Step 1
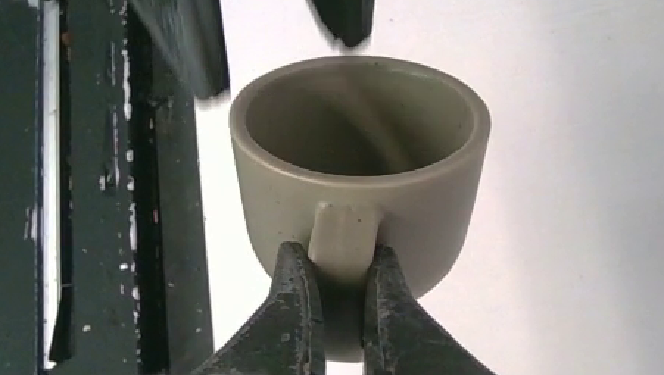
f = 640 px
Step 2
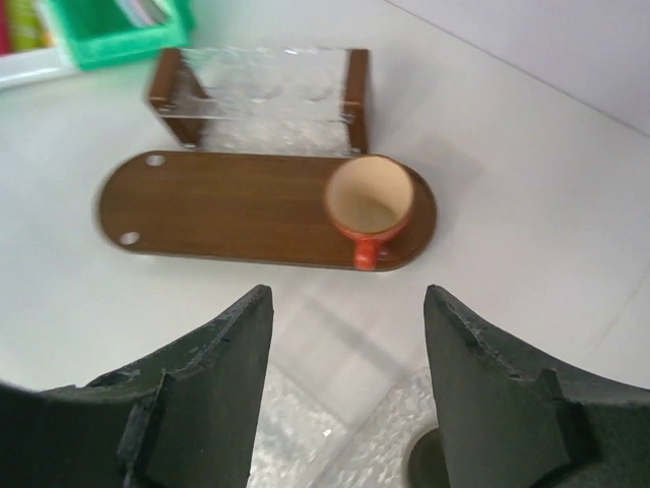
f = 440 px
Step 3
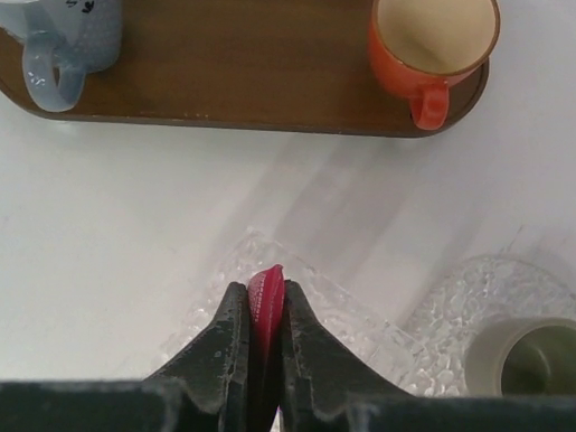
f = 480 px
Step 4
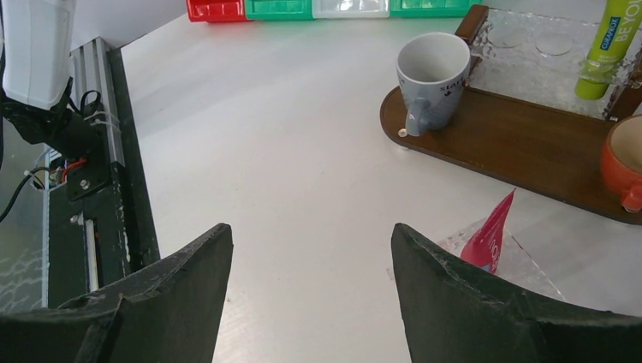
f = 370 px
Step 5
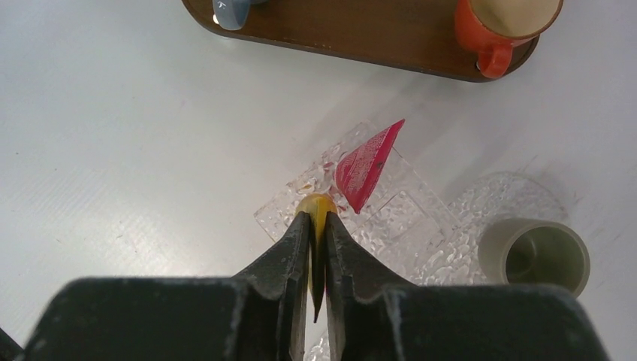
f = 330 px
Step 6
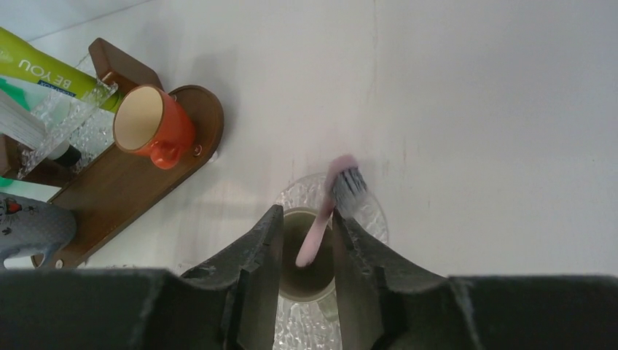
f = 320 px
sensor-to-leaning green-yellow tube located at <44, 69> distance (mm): 307
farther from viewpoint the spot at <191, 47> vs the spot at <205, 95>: spot at <191, 47>
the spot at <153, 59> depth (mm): 415
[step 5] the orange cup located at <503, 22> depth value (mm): 222
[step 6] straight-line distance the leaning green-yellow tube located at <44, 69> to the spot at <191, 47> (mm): 152
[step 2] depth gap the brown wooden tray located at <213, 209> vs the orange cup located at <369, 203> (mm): 77
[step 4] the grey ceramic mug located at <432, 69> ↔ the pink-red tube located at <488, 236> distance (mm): 211
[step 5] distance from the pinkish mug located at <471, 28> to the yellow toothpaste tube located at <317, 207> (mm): 188
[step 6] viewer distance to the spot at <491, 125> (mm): 245
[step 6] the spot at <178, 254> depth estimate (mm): 331
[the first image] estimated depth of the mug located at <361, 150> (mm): 179
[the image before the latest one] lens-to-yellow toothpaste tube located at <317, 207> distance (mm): 133
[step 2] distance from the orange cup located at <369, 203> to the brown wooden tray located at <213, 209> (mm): 150
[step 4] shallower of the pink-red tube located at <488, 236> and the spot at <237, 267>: pink-red tube located at <488, 236>
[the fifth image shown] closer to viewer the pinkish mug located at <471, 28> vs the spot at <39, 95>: pinkish mug located at <471, 28>
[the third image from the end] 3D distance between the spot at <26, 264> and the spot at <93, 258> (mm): 115
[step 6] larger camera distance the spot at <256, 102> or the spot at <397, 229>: spot at <256, 102>
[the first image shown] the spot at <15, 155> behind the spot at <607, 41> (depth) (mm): 72
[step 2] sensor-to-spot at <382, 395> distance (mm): 341
